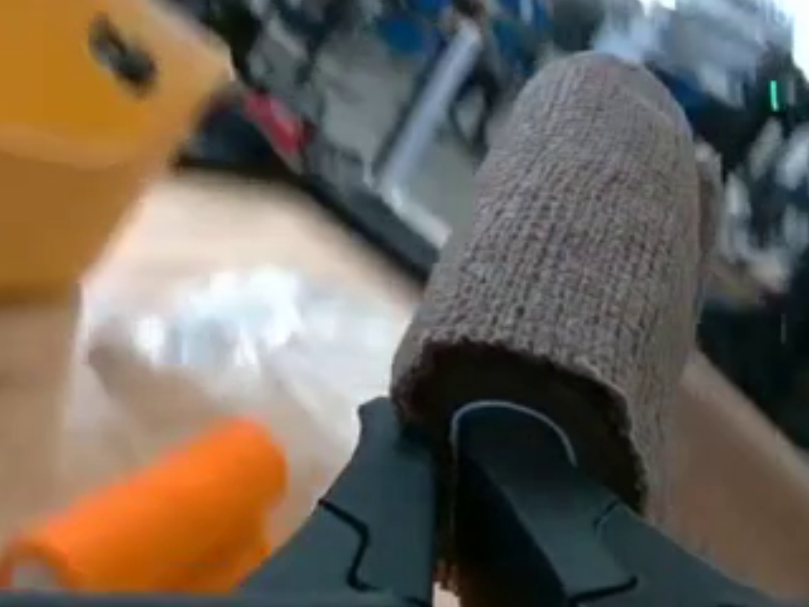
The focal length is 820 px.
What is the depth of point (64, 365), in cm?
32.1
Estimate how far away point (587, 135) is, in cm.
12.6
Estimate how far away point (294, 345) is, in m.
0.436
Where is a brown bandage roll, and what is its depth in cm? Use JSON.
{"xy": [549, 330], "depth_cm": 9.4}
